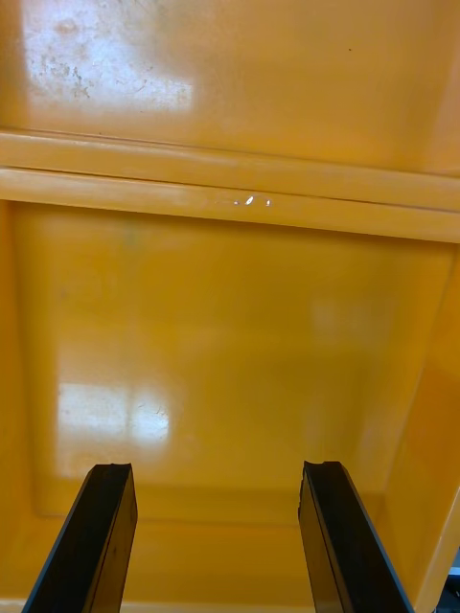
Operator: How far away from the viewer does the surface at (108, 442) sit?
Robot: The depth of the surface at (108, 442) is 29.8 cm.
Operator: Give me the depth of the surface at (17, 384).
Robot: The range from the camera to the surface at (17, 384) is 27.3 cm.
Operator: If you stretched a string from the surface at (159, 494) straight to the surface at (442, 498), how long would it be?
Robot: The distance from the surface at (159, 494) to the surface at (442, 498) is 21.5 cm.
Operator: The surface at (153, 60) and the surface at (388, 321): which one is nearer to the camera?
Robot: Depth-wise, of the surface at (153, 60) and the surface at (388, 321), the nearer is the surface at (153, 60).
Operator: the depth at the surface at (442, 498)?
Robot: Looking through the camera, the surface at (442, 498) is about 25.6 cm away.
